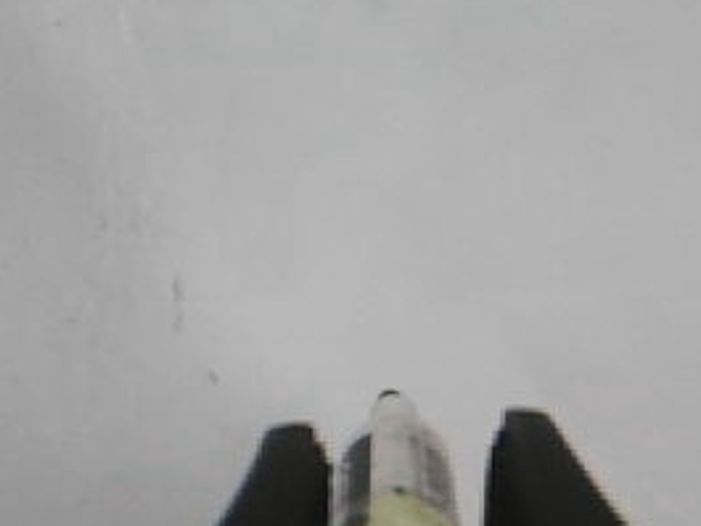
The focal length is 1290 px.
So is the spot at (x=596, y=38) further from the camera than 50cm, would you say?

no

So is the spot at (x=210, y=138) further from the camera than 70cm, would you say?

no

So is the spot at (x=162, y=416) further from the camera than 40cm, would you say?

no

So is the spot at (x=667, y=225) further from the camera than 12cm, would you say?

yes

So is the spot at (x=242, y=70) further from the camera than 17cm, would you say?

yes

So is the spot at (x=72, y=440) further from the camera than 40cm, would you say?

no

